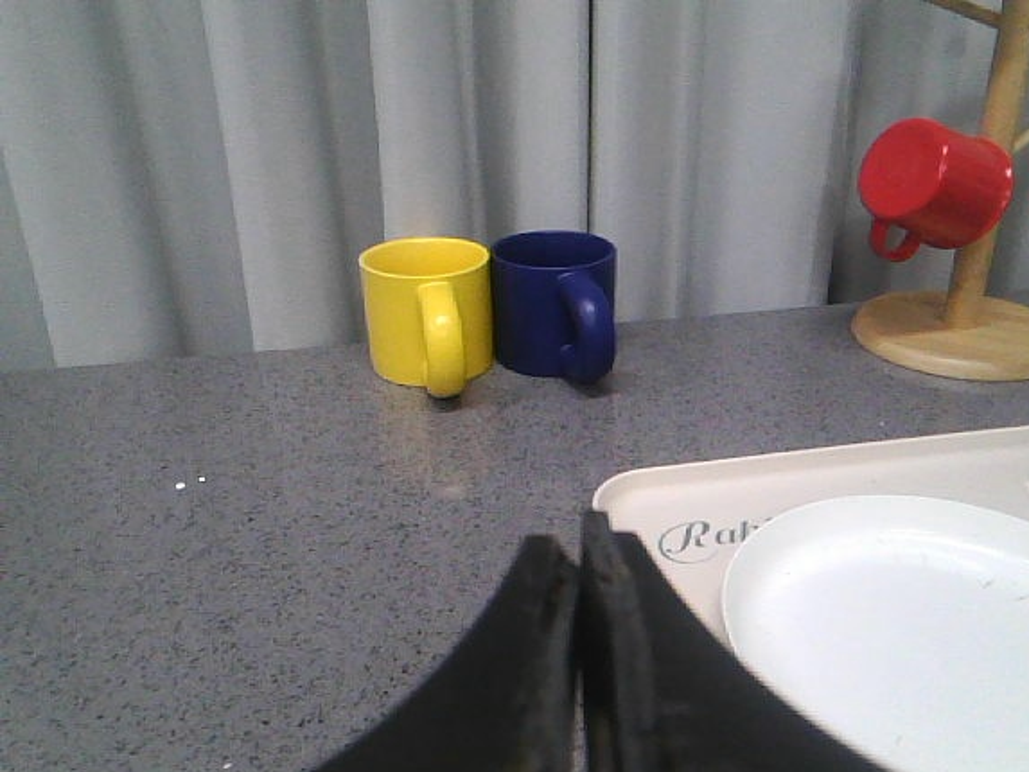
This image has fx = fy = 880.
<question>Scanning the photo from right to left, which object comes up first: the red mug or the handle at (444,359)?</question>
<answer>The red mug</answer>
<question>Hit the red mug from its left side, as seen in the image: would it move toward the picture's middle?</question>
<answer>No</answer>
